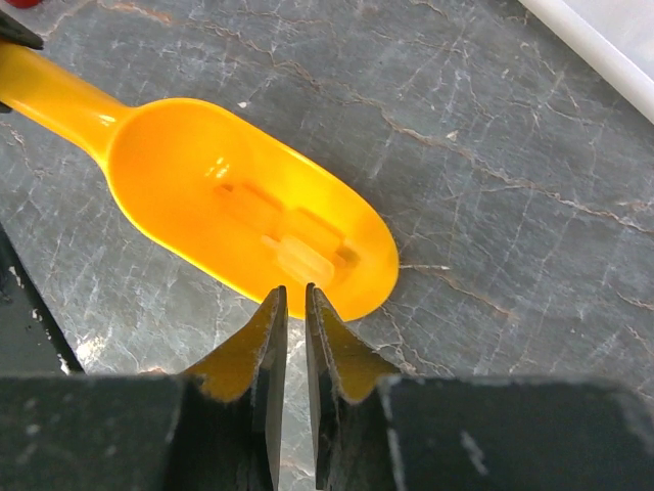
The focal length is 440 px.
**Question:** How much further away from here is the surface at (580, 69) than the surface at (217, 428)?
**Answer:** ~13.4 cm

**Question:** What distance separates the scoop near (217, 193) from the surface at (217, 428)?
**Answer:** ~15.3 cm

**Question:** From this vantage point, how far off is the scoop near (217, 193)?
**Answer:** ~18.9 cm

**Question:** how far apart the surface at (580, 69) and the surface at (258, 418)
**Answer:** ~18.4 cm

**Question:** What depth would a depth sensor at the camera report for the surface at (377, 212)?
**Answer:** ~19.5 cm

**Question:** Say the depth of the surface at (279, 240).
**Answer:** ~18.7 cm

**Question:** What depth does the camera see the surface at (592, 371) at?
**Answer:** ~16.0 cm

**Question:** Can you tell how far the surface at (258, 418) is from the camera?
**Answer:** ~7.1 cm

